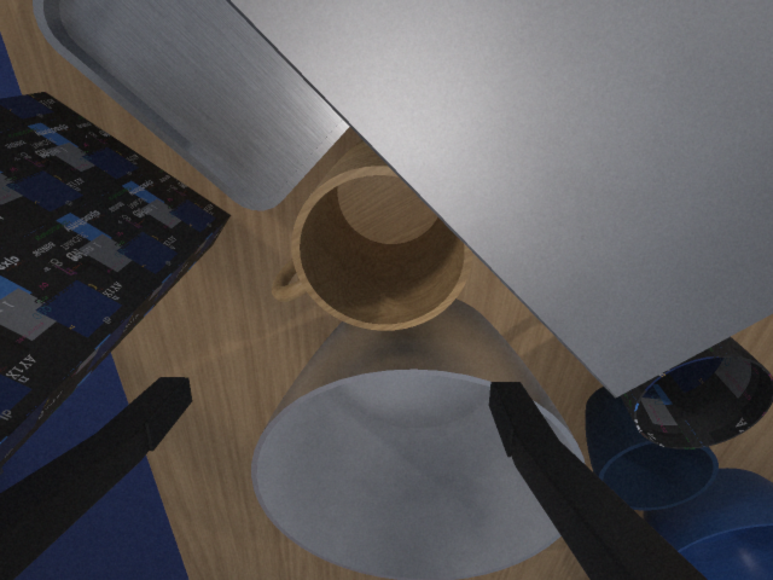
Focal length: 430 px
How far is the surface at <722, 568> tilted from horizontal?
72 degrees
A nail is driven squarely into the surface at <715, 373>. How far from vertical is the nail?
86 degrees
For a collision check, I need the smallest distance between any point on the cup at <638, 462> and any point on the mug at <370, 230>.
210 millimeters
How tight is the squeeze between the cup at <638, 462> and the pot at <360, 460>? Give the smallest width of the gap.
52 millimeters
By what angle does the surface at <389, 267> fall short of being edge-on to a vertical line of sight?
3 degrees
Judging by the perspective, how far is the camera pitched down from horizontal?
59 degrees
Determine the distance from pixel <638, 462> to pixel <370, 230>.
332 millimeters
